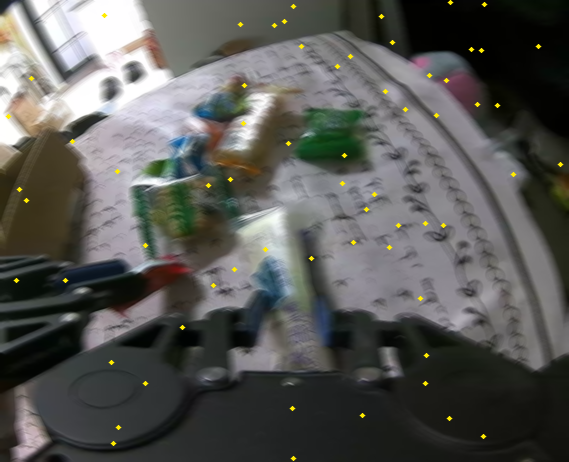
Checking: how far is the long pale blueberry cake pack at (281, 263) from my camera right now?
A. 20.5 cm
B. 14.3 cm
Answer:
B
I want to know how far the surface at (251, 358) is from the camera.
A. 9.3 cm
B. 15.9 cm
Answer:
B
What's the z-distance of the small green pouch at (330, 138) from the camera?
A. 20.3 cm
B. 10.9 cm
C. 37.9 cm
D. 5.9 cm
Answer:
A
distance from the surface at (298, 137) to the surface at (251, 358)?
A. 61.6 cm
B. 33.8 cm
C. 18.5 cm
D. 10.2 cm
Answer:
C
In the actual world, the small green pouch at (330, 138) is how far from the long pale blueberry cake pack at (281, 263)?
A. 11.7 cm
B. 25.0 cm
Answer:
A
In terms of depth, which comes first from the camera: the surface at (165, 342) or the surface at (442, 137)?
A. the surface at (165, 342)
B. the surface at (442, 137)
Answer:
A
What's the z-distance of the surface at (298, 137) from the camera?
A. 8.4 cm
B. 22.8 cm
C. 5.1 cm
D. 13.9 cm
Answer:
B
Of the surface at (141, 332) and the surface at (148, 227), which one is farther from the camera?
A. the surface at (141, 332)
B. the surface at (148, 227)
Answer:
B
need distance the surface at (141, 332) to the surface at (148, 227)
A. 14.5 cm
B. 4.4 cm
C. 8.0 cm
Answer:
A
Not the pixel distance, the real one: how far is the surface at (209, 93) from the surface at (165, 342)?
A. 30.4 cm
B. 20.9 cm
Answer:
A
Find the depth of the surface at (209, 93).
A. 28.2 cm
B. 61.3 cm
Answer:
A
